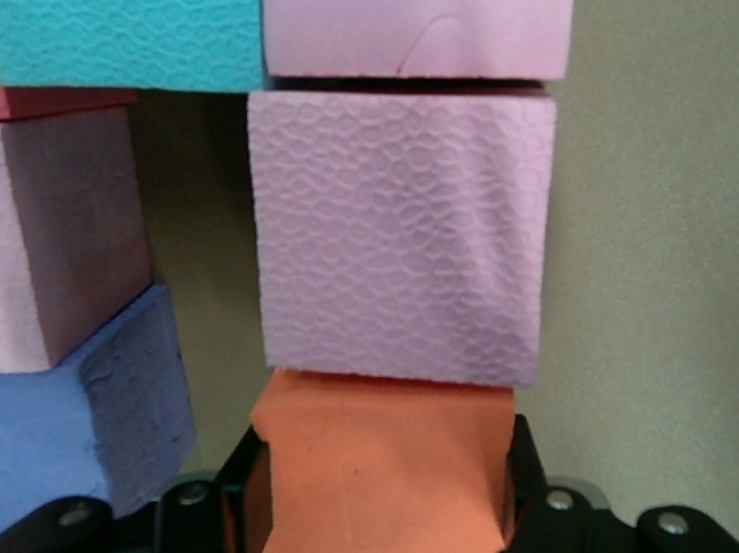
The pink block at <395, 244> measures 5.8 cm across.
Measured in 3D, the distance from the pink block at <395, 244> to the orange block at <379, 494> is 5.9 cm.
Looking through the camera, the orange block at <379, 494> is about 13.7 cm away.
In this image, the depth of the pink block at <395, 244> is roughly 12.1 cm.
